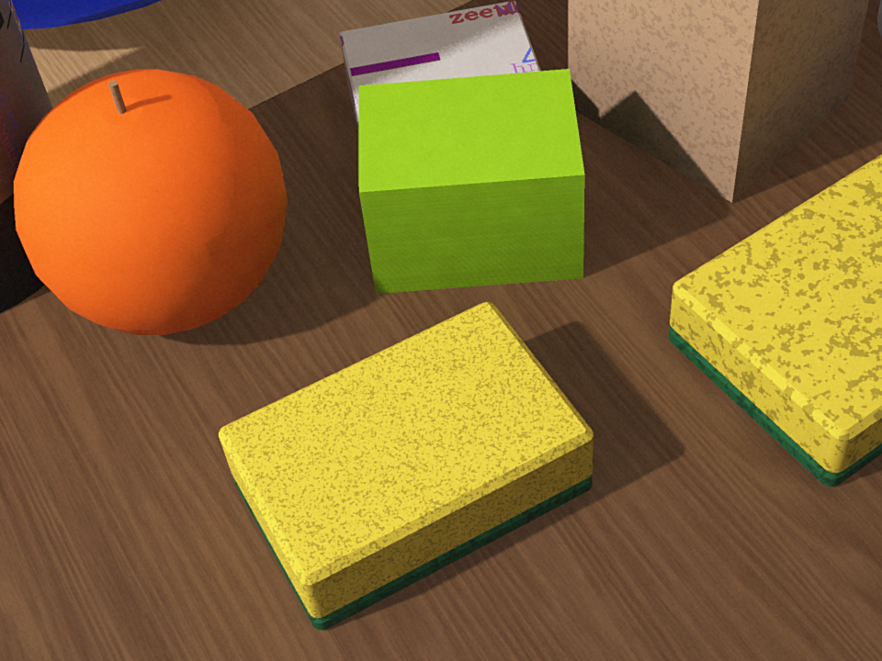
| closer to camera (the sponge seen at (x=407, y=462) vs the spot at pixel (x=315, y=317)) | the sponge seen at (x=407, y=462) |
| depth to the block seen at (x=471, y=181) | 40.4 cm |
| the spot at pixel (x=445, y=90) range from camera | 42.9 cm |
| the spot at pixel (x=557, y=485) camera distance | 37.7 cm |
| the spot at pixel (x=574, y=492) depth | 38.5 cm |
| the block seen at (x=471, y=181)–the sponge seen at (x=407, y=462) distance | 8.8 cm |
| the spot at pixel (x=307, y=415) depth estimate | 37.8 cm |
